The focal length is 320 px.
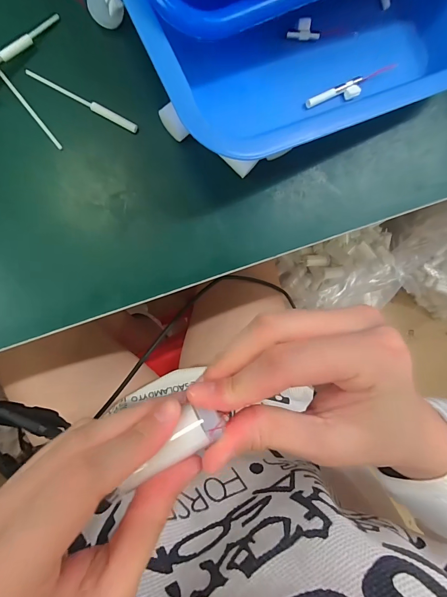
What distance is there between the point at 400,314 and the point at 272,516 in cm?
100.8

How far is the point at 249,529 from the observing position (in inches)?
7.47

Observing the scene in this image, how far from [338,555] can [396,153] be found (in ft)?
0.84

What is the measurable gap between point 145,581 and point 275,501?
8.5 cm

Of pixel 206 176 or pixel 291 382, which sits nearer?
pixel 291 382

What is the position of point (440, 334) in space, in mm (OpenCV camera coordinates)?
(722, 120, 1058)

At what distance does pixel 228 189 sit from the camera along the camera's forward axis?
22.6cm

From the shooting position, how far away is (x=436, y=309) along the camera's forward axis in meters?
1.00

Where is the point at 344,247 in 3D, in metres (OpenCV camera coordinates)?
(0.223, -0.095, 0.585)

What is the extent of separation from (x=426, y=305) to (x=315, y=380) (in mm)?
1059

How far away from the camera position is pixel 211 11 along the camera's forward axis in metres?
0.15

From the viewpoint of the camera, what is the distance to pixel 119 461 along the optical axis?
0.11 m

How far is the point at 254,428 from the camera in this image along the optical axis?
0.13 meters

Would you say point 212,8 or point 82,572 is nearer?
point 82,572

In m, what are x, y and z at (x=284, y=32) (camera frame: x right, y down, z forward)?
(0.038, -0.166, 0.198)

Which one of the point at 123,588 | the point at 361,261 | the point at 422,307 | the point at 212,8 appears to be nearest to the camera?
the point at 123,588

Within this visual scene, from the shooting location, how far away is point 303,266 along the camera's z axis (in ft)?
1.96

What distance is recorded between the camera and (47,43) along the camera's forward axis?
0.20 meters

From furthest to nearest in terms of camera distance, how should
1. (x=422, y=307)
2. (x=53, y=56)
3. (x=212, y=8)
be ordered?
(x=422, y=307) → (x=53, y=56) → (x=212, y=8)

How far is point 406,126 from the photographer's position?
0.23m

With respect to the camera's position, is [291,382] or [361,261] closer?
[291,382]

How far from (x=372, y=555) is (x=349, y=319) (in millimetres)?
115

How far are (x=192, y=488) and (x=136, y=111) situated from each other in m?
0.27
